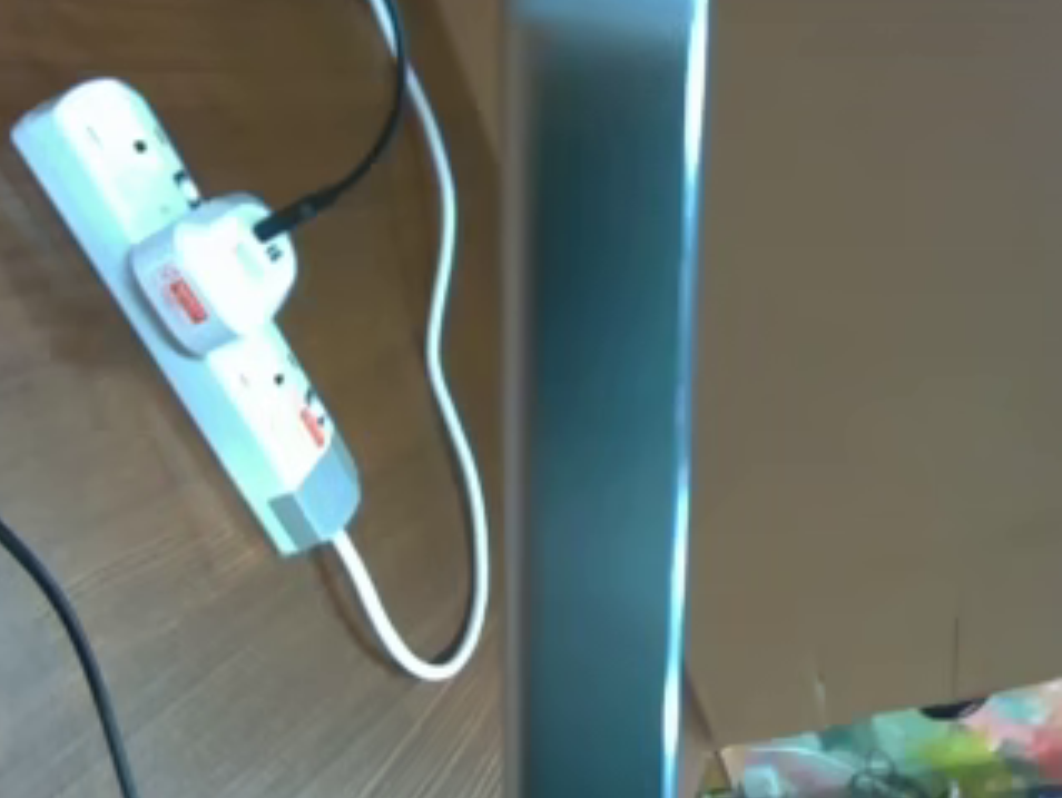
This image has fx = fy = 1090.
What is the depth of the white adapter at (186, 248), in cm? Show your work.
Actual span ≈ 20.4 cm
Edges: (81, 87), (355, 506)
Span in the image = √((355 - 81)² + (506 - 87)²) = 501 px
Distance from the camera = focal length × actual span / span in the image = 1090 × 20.4 / 501 = 44.4 cm
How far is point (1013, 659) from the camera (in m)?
0.875
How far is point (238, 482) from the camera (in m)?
0.474
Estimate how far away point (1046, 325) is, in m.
0.770
